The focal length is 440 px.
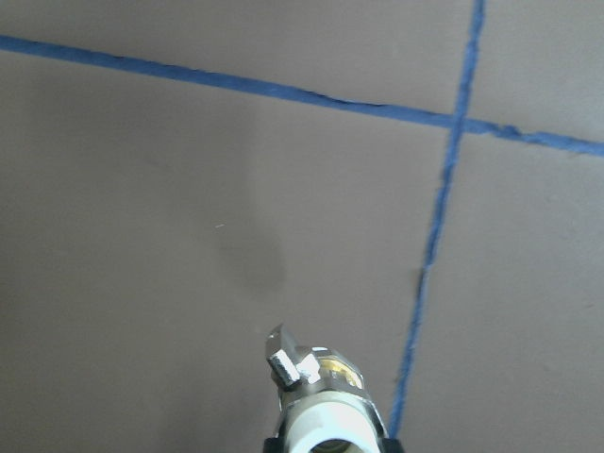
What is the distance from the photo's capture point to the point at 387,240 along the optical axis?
12.61 inches

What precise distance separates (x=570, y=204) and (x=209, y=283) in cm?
27.2

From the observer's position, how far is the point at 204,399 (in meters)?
0.32

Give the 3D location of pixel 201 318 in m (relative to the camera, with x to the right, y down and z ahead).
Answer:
(-0.073, 0.065, 0.318)

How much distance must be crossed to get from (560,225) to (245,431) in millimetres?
278

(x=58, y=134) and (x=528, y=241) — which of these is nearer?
(x=58, y=134)

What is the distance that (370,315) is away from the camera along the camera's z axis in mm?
323

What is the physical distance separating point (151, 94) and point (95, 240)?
0.11m

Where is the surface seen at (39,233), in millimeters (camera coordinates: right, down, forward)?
(-185, 3, 308)

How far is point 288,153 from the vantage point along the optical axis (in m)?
0.31

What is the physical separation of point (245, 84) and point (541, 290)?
10.40 inches

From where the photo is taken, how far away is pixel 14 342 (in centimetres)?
31.0

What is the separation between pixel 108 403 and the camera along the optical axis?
1.044 ft

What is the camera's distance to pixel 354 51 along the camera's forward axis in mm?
311

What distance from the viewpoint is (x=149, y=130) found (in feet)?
1.01

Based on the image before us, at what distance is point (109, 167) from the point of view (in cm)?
30.8

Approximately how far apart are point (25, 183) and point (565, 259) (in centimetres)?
39.4

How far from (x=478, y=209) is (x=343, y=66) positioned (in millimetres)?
142

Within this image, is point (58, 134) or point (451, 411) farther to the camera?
point (451, 411)

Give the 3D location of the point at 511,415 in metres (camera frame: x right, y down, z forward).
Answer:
(0.159, 0.142, 0.333)
